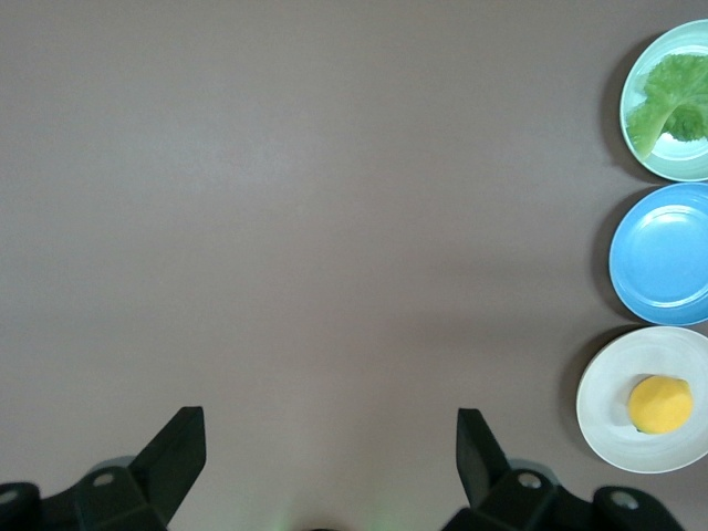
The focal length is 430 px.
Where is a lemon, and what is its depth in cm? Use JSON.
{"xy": [660, 404], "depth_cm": 58.7}
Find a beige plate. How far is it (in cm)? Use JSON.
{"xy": [607, 413], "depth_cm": 63.6}
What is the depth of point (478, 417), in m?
0.139
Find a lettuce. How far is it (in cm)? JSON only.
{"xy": [674, 99], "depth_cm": 55.1}
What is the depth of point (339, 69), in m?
0.575
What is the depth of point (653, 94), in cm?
55.6
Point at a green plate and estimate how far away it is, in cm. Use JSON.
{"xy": [664, 168], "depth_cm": 57.1}
